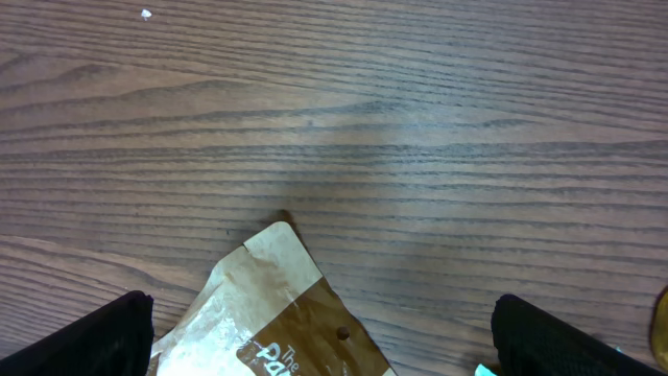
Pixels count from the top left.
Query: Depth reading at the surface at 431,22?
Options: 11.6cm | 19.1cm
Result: 19.1cm
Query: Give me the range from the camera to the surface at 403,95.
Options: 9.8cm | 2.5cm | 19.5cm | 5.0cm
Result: 19.5cm
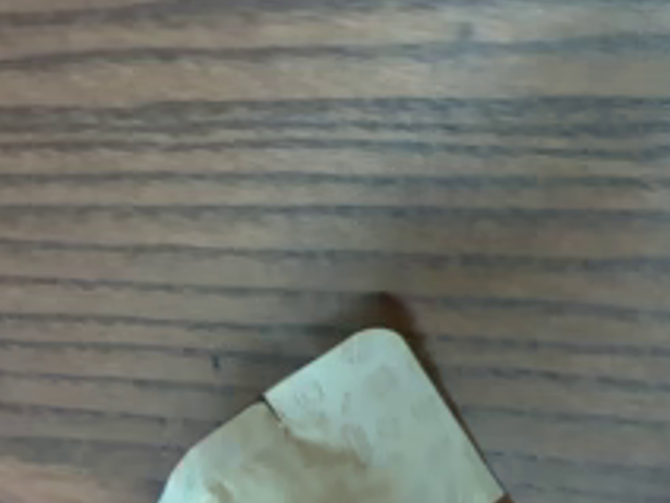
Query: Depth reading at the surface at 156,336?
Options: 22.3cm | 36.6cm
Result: 22.3cm
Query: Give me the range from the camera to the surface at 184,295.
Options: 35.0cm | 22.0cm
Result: 22.0cm
